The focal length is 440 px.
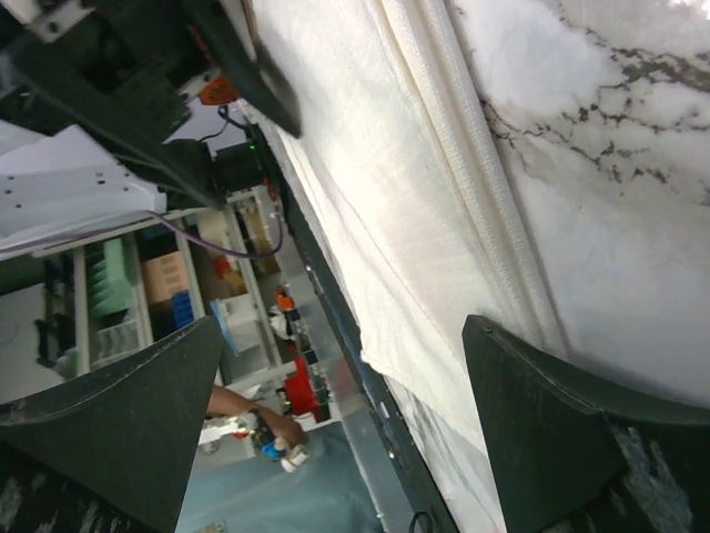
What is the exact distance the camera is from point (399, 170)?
169mm

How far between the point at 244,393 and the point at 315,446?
1.316 meters

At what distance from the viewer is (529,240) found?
0.113 m

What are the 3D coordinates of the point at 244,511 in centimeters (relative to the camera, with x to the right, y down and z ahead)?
(-26.4, 56.3, 100.4)

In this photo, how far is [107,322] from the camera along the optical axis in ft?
8.508

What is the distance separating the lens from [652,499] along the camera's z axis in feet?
0.190

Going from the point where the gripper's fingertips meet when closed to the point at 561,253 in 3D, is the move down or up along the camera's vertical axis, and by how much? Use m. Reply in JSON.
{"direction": "up", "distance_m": 0.023}

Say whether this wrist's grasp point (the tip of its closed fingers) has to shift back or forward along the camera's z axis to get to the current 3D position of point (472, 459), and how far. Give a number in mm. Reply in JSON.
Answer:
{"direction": "forward", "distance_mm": 68}

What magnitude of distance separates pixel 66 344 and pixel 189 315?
723 millimetres

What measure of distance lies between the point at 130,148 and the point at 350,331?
0.267 meters

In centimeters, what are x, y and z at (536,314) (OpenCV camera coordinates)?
(4.8, 1.2, 11.8)

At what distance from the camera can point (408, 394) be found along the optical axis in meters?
0.296

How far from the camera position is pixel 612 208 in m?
0.085

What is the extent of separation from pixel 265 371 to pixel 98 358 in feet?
3.099

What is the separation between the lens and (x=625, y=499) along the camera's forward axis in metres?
0.062

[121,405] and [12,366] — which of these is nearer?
[121,405]

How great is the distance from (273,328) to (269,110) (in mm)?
2199

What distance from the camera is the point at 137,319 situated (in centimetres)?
248.9

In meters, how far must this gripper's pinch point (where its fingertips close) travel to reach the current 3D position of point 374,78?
0.092

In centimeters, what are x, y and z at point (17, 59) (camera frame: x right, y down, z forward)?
(-16.4, -10.1, 20.8)

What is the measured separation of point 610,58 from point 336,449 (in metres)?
1.100

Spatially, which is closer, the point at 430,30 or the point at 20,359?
the point at 430,30

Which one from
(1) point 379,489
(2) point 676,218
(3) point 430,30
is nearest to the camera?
(2) point 676,218

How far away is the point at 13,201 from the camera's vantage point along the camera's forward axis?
475mm

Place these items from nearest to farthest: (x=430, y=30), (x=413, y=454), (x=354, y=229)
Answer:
(x=430, y=30)
(x=354, y=229)
(x=413, y=454)

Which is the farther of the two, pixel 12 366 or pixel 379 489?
pixel 12 366

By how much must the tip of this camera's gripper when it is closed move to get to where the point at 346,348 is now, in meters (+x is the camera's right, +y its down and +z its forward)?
(-0.006, 0.066, 0.324)
